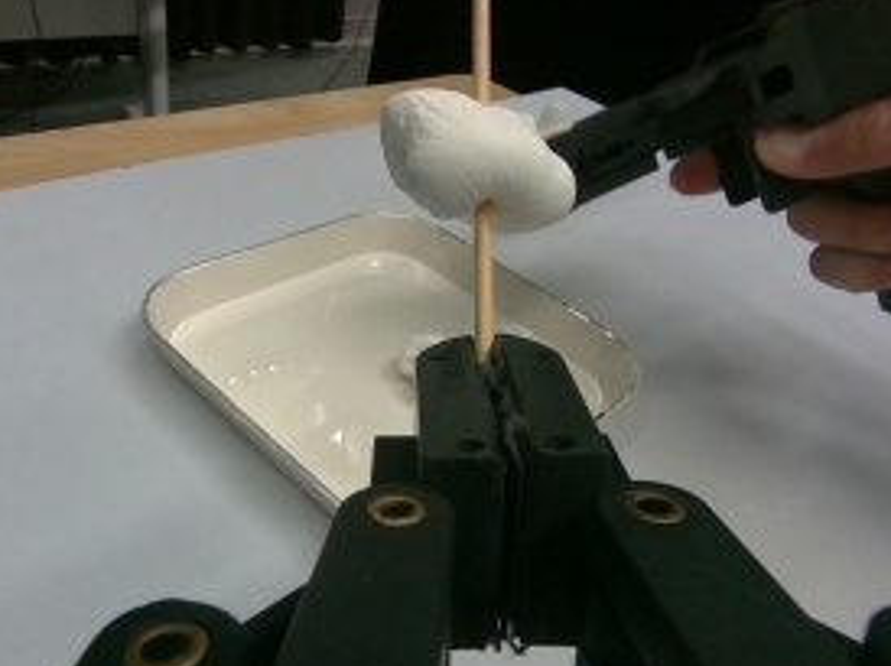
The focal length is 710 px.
the marshmallow @ (466,151) width estimate	1.4 centimetres
the marshmallow @ (466,151) max extent	2.6 centimetres
the marshmallow @ (466,151) z distance from camera	8.6 centimetres
